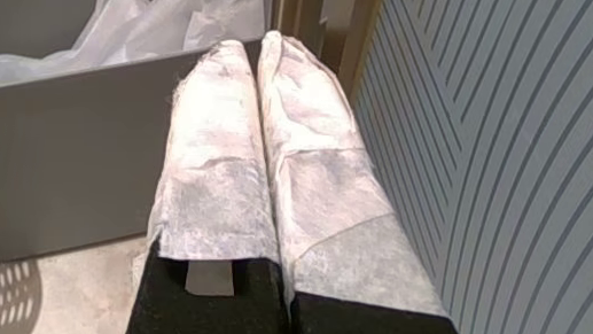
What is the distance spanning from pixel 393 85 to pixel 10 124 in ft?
1.003

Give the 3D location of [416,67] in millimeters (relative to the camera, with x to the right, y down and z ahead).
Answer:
(60, -52, 388)

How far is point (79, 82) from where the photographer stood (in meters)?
0.535

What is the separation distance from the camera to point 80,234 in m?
0.738

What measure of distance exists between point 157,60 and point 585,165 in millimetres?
350

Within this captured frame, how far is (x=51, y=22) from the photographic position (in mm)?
793

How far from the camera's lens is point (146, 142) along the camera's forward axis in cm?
63.3

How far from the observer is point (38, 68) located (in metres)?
0.792

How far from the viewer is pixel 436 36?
36.3 centimetres

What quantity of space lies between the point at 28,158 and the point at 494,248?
40.7 cm

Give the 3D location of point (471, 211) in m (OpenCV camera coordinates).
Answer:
(0.078, 0.019, 0.357)

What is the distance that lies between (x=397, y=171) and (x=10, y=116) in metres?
0.297

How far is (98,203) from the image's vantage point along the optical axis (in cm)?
69.8

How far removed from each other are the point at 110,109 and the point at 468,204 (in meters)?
0.319

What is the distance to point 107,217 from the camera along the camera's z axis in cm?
72.6

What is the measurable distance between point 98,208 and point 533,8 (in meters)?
0.515

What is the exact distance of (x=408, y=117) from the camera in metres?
0.409

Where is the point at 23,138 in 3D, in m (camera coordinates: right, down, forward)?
(-0.221, -0.023, 0.573)
